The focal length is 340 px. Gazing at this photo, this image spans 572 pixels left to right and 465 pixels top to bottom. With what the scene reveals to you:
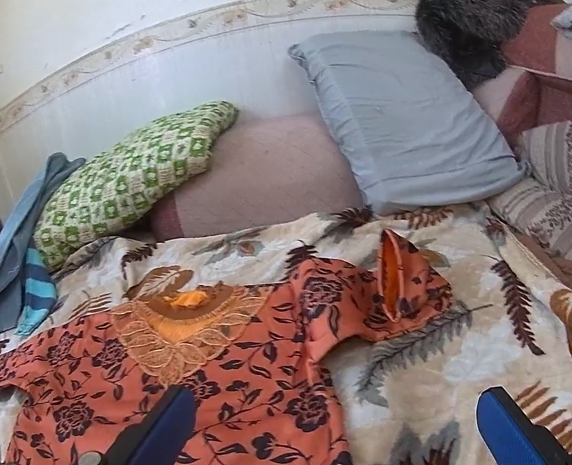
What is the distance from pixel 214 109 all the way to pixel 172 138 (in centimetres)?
19.3

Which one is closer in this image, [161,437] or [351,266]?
[161,437]

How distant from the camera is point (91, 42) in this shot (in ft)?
2.924

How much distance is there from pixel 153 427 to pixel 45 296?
2.500 feet

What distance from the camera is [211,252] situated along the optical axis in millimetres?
703

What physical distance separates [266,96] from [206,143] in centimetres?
35.8

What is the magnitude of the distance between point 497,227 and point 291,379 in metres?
0.493

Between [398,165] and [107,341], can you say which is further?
[398,165]

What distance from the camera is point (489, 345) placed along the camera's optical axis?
352 mm

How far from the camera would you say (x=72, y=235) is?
0.702 metres

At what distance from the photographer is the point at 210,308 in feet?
1.698

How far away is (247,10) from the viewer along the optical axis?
87.2 cm

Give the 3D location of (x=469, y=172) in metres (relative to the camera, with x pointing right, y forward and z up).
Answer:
(0.366, 0.613, 0.133)

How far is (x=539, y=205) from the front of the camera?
542 mm

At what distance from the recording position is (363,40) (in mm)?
795

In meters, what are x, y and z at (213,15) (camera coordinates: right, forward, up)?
(-0.243, 0.878, 0.672)

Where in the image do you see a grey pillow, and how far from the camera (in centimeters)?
(405,118), 66.6 centimeters

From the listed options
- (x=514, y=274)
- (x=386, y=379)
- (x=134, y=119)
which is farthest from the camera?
(x=134, y=119)
